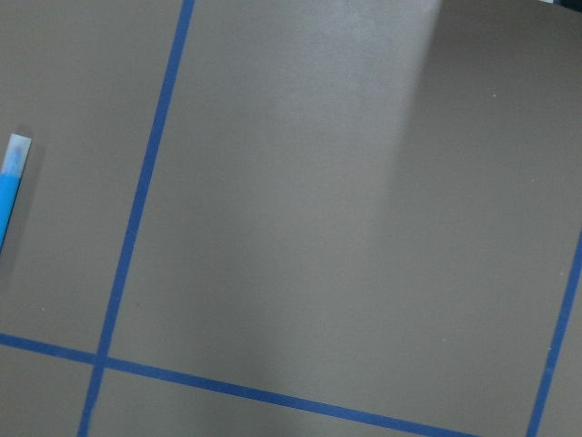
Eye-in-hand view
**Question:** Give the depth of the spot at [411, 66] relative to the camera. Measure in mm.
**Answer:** The spot at [411, 66] sits about 374 mm away.

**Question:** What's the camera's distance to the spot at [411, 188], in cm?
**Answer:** 37.6 cm or so.

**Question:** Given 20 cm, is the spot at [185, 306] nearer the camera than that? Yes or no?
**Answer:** No.

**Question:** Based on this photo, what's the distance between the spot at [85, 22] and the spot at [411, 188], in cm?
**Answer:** I get 32.1 cm.

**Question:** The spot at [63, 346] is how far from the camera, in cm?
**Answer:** 37.2 cm, roughly.

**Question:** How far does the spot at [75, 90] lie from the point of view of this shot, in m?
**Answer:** About 0.365 m.

